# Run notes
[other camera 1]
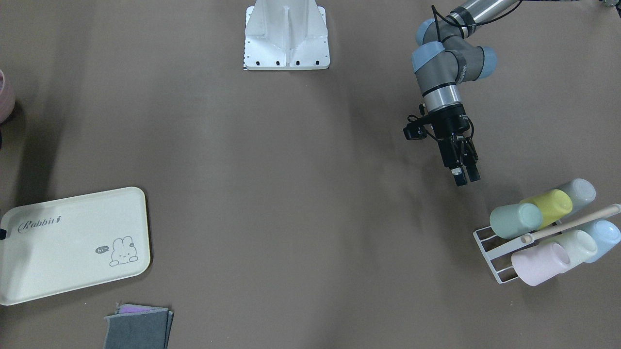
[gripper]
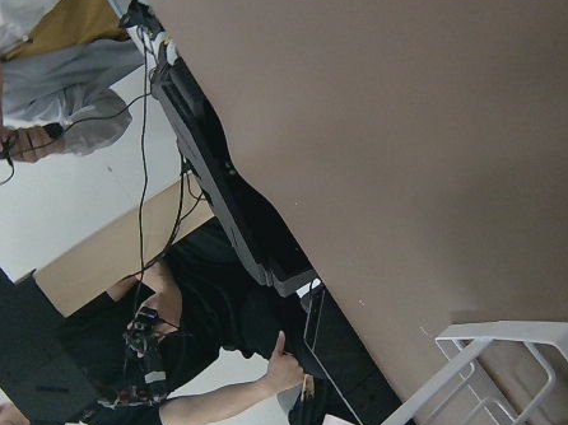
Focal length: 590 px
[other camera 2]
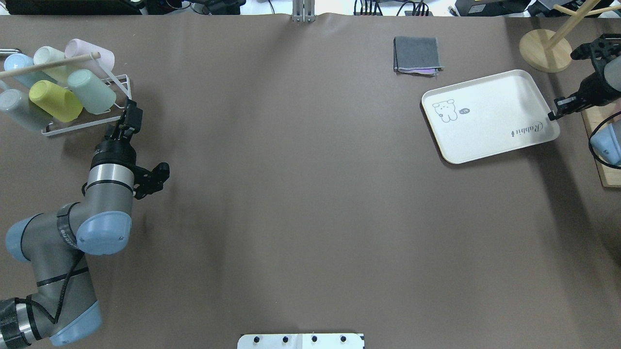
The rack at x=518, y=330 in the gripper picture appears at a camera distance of 28.3 cm.
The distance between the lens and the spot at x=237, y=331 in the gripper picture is 166.2 cm.
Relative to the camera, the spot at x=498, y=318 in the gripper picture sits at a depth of 31.2 cm.
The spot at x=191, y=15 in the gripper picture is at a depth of 45.0 cm.
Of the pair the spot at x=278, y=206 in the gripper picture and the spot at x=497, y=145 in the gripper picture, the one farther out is the spot at x=278, y=206 in the gripper picture.
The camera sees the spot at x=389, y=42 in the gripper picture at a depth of 25.1 cm.
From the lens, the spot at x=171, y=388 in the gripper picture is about 167.2 cm away.
